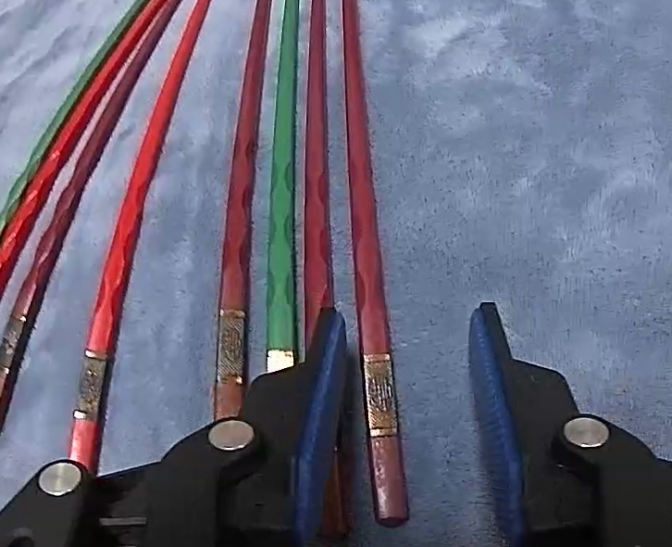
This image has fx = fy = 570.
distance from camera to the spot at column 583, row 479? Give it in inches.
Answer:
Roughly 2.8 in
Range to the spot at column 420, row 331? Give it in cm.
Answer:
Roughly 14.0 cm
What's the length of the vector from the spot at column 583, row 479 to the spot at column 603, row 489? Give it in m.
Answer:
Roughly 0.006 m
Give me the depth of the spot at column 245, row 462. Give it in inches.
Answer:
Roughly 3.2 in
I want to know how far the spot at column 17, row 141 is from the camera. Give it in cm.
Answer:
Roughly 21.3 cm
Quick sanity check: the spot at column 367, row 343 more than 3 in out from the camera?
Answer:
Yes
